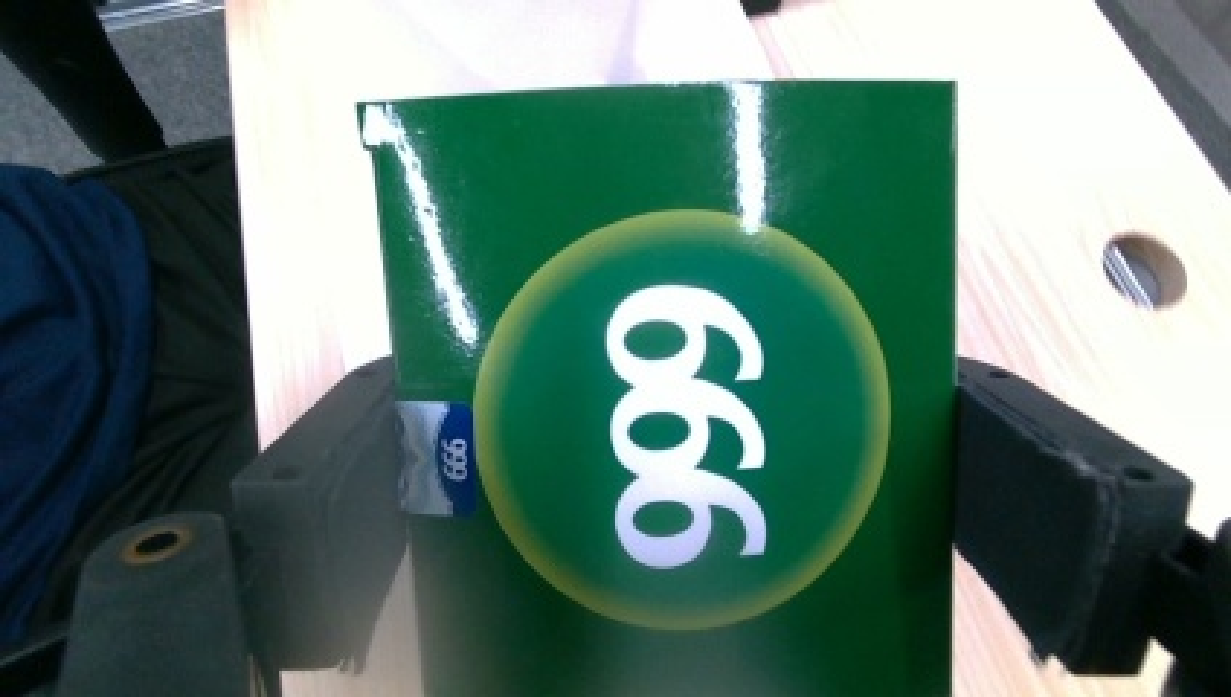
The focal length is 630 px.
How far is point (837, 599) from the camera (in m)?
0.09
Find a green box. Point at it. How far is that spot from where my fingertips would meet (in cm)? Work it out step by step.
Where the fingertips would meet: pixel (664, 384), depth ≈ 11.2 cm
Green box: pixel (669, 248), depth ≈ 7.9 cm
Ahead = object depth − fingertip depth = 7.9 − 11.2 = -3.3 cm
Right of the fingertips ≈ -0.2 cm
Down from the fingertips ≈ -1.9 cm
Distance = √(ahead² + right² + down²) = √((-3.3)² + (-0.2)² + (-1.9)²) = 3.8 cm
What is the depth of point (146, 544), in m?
0.06
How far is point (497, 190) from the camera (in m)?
0.08
